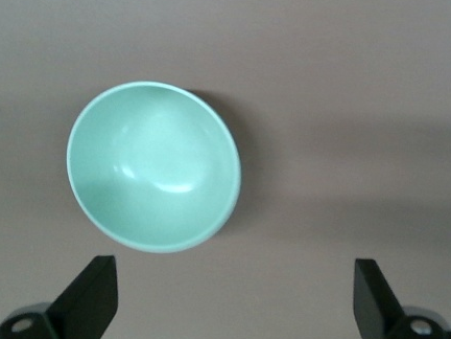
<question>Which side of the fingers is the green bowl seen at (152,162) on, and how far over?</question>
<answer>8.8cm to the left</answer>
<question>Ignoring left-right and up-down, how far ahead of the fingers along the gripper's axis is the green bowl?</question>
<answer>19.9cm</answer>
